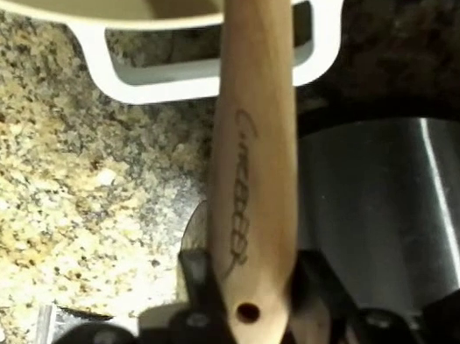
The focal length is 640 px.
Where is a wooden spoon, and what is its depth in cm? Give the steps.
Pixel: (256, 109)
Opposite edges: (212, 143), (296, 143)
Size in pixels = 296 - 212 = 84 px
Physical size ≈ 2.2 cm
Depth = focal length * physical size / size in pixels = 640 * 2.2 / 84 = 16.8 cm
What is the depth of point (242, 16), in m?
0.166
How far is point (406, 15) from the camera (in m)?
0.363
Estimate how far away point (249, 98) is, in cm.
16.4
